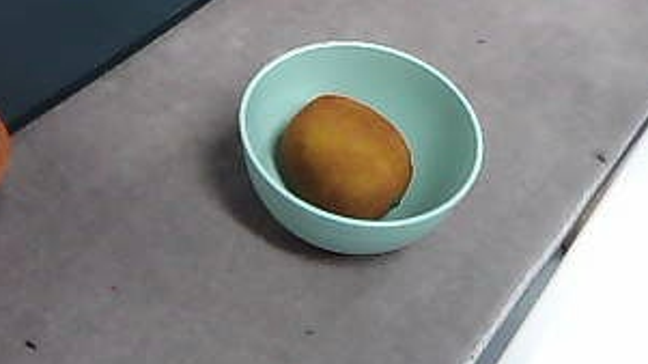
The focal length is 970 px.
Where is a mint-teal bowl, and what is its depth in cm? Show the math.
Position in the image: (438, 121)
Endpoints: (244, 147), (483, 147)
Size in pixels = 483 - 244 = 239 px
Actual size ≈ 11.7 cm
Depth = focal length × actual size / size in pixels = 970 × 11.7 / 239 = 47.5 cm
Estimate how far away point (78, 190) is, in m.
0.488
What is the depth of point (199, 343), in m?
0.438
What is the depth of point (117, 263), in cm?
46.1
